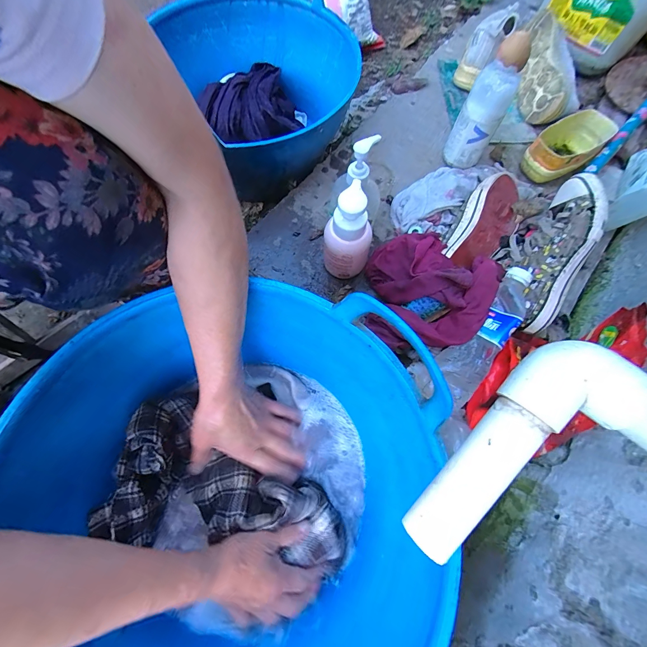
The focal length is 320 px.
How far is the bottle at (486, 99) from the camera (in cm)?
50.5
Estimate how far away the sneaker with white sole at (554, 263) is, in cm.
45.9
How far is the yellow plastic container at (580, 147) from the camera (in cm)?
58.7
